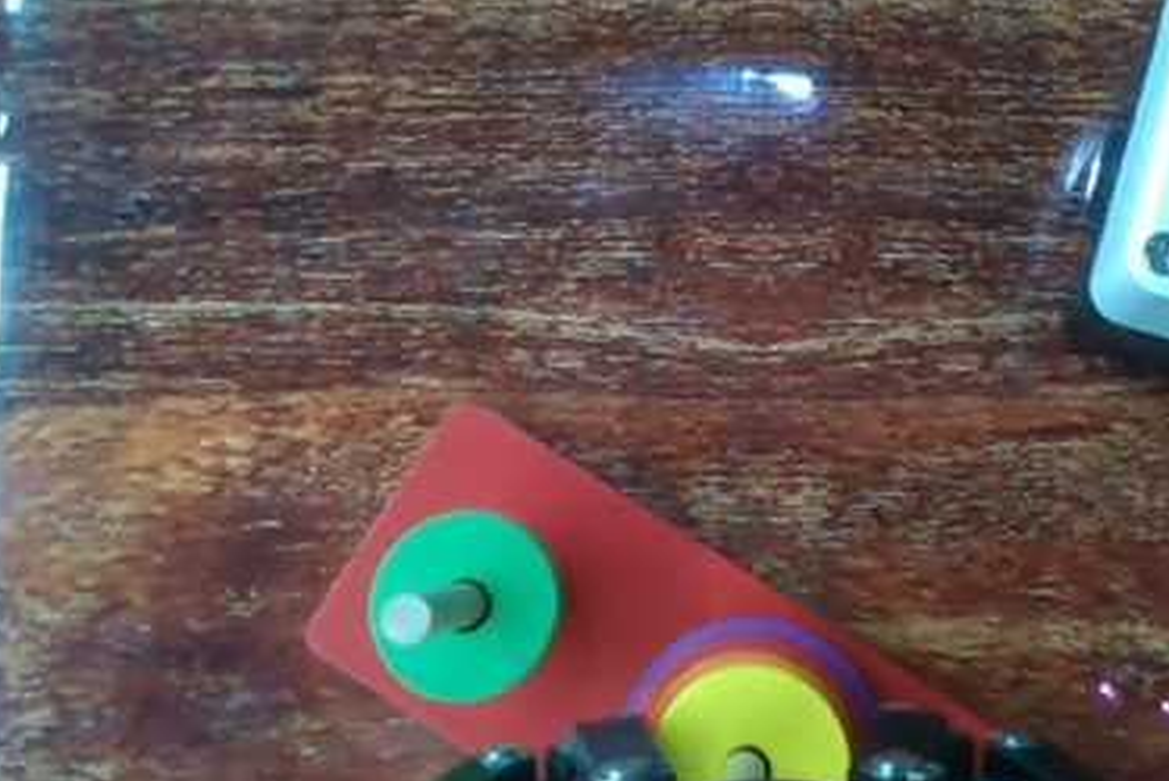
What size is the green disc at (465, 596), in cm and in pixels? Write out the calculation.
Real size ~ 3.3 cm
Edge pixels: (465, 512), (465, 701)
Size in pixels = 701 - 512 = 189 px
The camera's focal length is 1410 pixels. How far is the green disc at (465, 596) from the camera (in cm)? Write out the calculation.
Distance = focal length * real size / size in pixels = 1410 * 3.3 / 189 = 24.6 cm
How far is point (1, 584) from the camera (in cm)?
29.6
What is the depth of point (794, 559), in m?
0.29
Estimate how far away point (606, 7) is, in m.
0.31
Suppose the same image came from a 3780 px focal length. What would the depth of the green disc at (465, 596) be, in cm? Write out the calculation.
Distance = focal length * real size / size in pixels = 3780 * 3.3 / 189 = 66.0 cm
